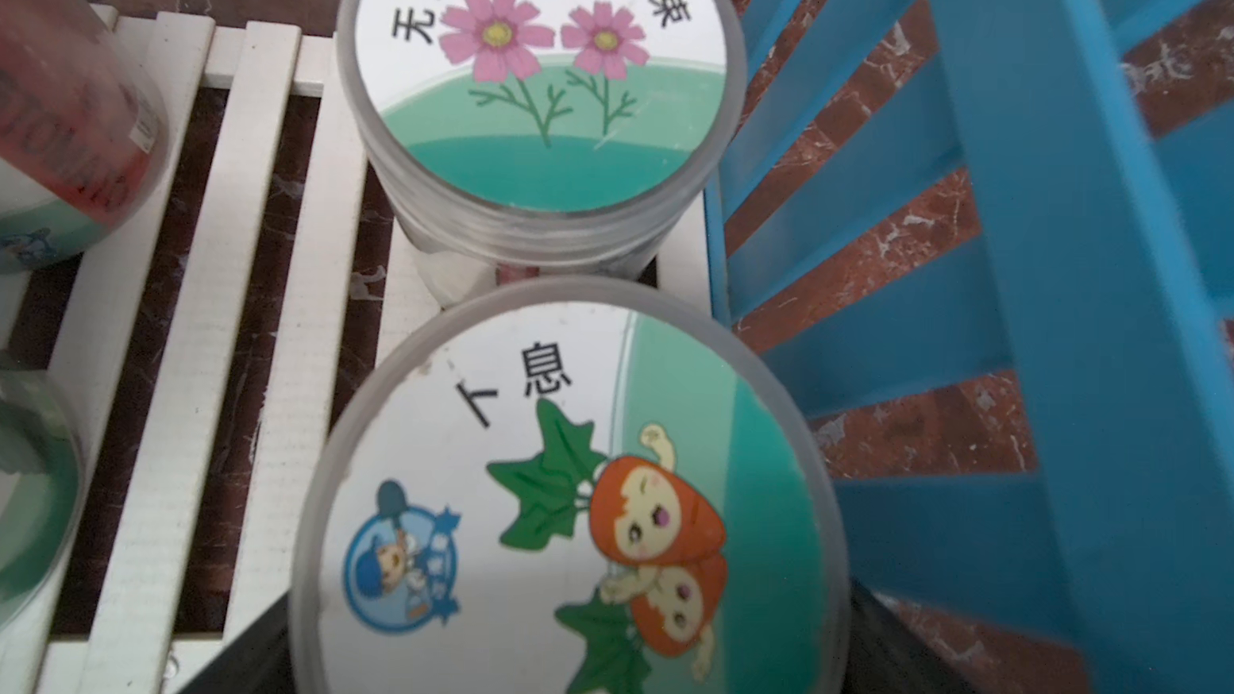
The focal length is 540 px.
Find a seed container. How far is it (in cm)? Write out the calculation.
Location: (564, 534)
Edge pixels: (302, 519), (839, 519)
Span in pixels = 839 - 302 = 537 px
Real span ≈ 8.3 cm
Distance from the camera = focal length × real span / span in pixels = 540 × 8.3 / 537 = 8.3 cm
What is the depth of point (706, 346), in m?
0.09
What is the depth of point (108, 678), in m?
0.14
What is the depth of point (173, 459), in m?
0.15
